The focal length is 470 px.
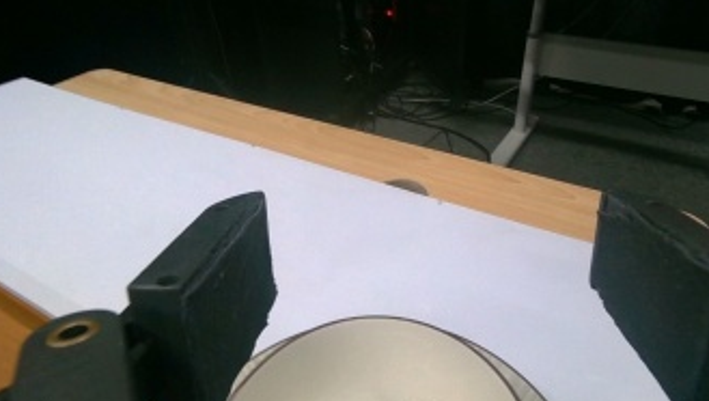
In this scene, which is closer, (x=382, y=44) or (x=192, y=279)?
(x=192, y=279)

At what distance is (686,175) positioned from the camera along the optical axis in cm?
152.7

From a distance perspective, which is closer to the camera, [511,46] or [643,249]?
[643,249]

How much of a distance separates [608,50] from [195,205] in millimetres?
1481

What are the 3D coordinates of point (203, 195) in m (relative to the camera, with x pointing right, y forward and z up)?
(-0.127, 0.409, 0.005)

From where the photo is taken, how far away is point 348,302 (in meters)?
0.300

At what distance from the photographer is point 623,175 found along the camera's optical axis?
1552 mm

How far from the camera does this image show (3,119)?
1.827 feet

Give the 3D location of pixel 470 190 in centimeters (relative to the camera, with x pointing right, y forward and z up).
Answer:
(10.6, 41.9, 0.9)

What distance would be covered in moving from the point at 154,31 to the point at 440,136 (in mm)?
1030

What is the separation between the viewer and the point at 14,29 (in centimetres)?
119.7

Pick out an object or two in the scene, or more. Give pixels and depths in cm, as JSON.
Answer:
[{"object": "bowl", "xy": [388, 393], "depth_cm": 20.9}]

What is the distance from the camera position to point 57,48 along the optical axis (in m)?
1.276

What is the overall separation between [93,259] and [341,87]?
4.843ft

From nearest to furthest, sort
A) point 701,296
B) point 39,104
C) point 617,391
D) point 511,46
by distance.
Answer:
1. point 701,296
2. point 617,391
3. point 39,104
4. point 511,46

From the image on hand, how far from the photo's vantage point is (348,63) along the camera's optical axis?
1.792 metres

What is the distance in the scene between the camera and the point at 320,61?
1685mm

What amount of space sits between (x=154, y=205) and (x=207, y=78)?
4.242ft
